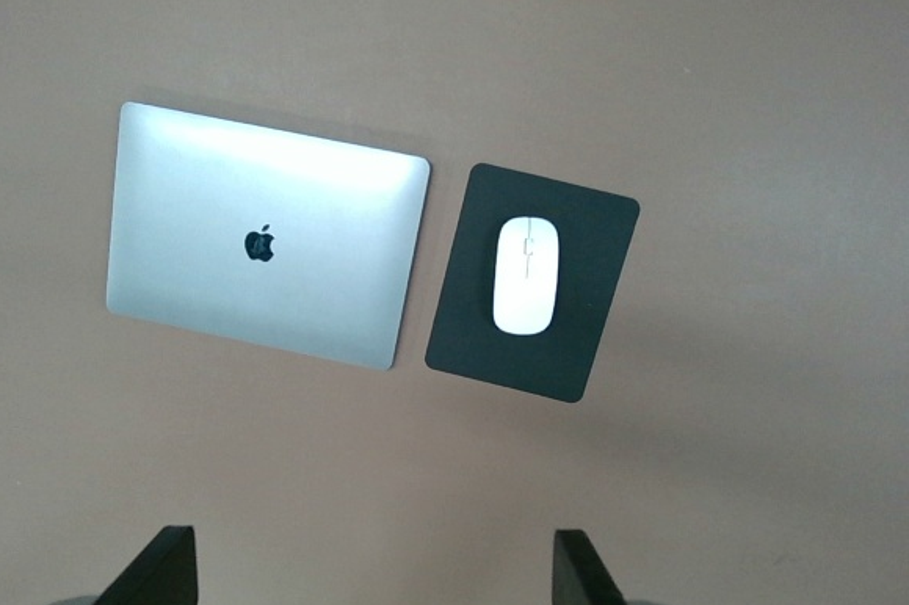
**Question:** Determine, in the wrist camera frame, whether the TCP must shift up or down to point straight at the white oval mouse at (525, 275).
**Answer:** up

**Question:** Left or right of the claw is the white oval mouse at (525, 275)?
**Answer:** right

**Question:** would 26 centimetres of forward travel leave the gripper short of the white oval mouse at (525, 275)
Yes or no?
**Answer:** yes

